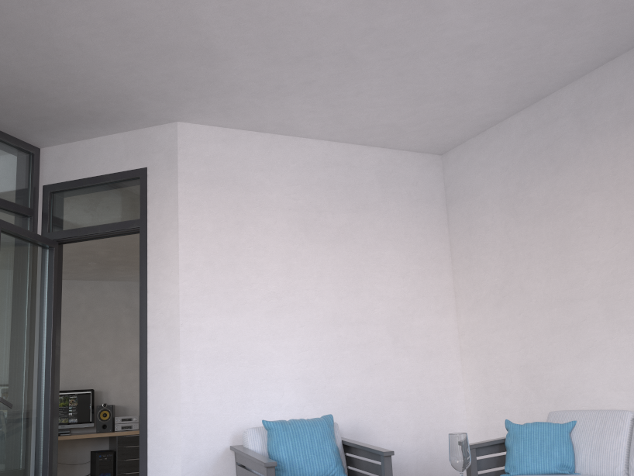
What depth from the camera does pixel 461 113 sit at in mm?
5037

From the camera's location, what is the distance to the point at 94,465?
8.25m

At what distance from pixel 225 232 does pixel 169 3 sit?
5.95ft

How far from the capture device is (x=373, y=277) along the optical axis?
5332mm

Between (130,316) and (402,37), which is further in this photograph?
(130,316)

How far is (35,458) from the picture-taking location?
459 cm

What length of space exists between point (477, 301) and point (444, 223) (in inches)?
29.6

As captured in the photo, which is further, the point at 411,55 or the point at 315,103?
the point at 315,103

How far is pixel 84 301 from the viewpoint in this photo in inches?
355

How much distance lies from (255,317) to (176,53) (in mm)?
1875

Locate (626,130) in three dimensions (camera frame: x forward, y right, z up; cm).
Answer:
(419, 189, 66)

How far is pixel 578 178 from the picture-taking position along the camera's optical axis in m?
4.52

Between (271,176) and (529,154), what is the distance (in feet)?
6.19

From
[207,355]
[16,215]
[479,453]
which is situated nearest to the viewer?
[479,453]

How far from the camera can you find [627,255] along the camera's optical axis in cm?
414

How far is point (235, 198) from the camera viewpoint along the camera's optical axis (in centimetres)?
498

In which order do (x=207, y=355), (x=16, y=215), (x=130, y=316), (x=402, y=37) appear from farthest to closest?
(x=130, y=316) → (x=16, y=215) → (x=207, y=355) → (x=402, y=37)

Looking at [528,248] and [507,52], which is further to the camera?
[528,248]

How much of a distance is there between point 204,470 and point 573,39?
3.51m

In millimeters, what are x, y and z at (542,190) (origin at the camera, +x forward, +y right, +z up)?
(4801, 1582, 333)

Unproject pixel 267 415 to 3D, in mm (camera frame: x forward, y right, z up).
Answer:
(4712, -338, -1218)

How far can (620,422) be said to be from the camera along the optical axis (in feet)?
12.7

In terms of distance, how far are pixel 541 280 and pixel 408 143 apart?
5.14 feet
